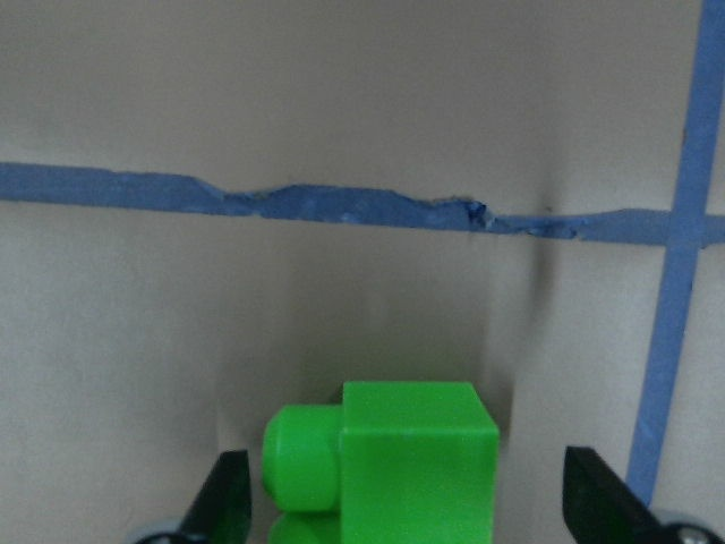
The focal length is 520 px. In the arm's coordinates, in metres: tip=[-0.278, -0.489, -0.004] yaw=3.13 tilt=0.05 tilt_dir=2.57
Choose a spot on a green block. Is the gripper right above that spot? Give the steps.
Green block: at (401, 459)
Going straight down, the gripper lands at: (404, 465)
Gap right in the image: about -0.004 m
Gap up in the image: about 0.019 m
Image right, in the arm's axes = (cos(yaw), sin(yaw)) = (cos(3.13), sin(3.13)) = (-1.000, 0.012)
Image up, in the arm's axes = (-sin(yaw), cos(yaw)) = (-0.012, -1.000)
Move = gap right * image right + gap up * image up = -0.004 * (-1.000, 0.012) + 0.019 * (-0.012, -1.000) = (0.004, -0.019) m
Goal = tip + move = (-0.278, -0.489) + (0.004, -0.019) = (-0.274, -0.508) m
Distance to move = sqrt(0.004^2 + (-0.019)^2) = 0.019 m
Lined up (within 0.02 m)? 0.019 < 0.02, so yes
